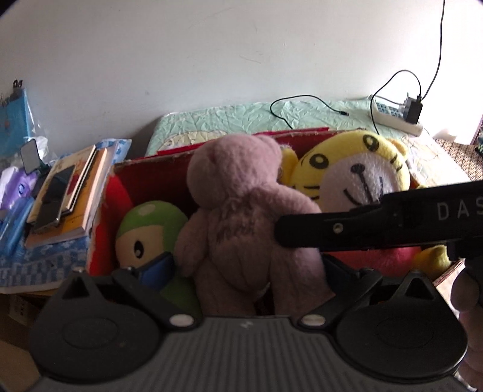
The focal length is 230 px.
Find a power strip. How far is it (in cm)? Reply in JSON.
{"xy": [388, 116], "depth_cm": 48.5}
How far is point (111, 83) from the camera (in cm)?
44.8
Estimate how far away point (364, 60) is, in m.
0.512
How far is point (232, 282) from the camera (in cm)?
12.0
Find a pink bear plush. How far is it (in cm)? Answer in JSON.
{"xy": [227, 247], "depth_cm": 11.9}
